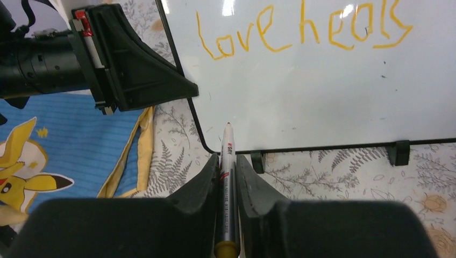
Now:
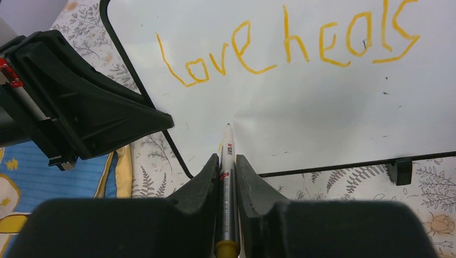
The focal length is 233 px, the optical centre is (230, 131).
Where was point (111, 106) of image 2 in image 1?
[150, 69]
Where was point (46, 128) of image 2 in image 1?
[99, 75]
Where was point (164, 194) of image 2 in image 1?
[181, 166]
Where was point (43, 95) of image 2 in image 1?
[102, 49]
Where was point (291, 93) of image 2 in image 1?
[303, 71]
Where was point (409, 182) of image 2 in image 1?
[406, 163]
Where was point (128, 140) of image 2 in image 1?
[158, 101]
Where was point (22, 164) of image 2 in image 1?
[54, 132]
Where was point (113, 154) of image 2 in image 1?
[137, 127]
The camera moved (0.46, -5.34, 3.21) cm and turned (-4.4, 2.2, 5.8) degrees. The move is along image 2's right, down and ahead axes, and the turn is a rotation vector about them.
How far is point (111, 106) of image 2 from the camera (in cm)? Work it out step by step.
Same point in image 1: (150, 69)
Lens distortion: small
With the camera's turn undone = (150, 69) rotated by (4.4, -2.2, -5.8) degrees = (131, 58)
Disparity in y = 58 - 106 = -48 px
Pixels from centre = 58 - 131 = -73 px
Depth = (focal length * move down - pixels from centre * move ahead) / disparity = (233 * (-5.34) - (-73) * 3.21) / (-48) = (-1244.22 - (-234.33)) / (-48) = -1009.89 / (-48) = 21.0 cm
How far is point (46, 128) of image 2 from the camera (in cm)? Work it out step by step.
Same point in image 1: (99, 75)
Lens distortion: small
With the camera's turn undone = (99, 75) rotated by (4.4, -2.2, -5.8) degrees = (78, 69)
Disparity in y = 69 - 128 = -59 px
Pixels from centre = 69 - 131 = -62 px
Depth = (focal length * move down - pixels from centre * move ahead) / disparity = (233 * (-5.34) - (-62) * 3.21) / (-59) = (-1244.22 - (-199.02)) / (-59) = -1045.2 / (-59) = 17.7 cm
